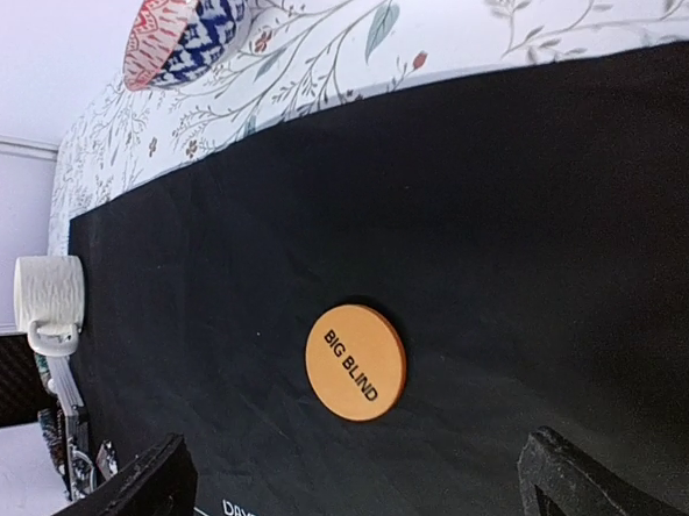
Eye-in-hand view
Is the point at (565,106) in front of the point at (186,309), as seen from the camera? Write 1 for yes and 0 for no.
1
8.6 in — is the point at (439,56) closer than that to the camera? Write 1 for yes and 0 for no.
1
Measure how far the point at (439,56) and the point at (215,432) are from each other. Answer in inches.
9.4 in
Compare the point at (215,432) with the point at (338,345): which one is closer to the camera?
the point at (338,345)
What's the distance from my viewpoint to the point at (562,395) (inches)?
4.3 in
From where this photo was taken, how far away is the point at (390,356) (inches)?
5.8 in
